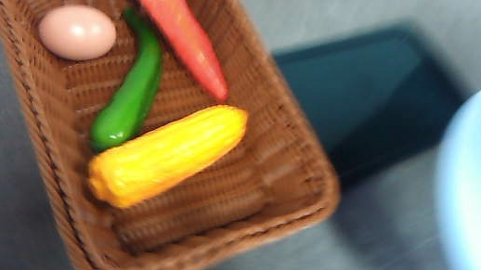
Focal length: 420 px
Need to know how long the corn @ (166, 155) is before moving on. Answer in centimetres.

approx. 13.4 cm

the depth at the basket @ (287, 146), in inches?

approx. 14.0 in

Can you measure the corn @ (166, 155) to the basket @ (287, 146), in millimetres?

approx. 102 mm

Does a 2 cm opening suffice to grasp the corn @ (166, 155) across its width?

no

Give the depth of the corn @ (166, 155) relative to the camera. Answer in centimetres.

approx. 30.9 cm

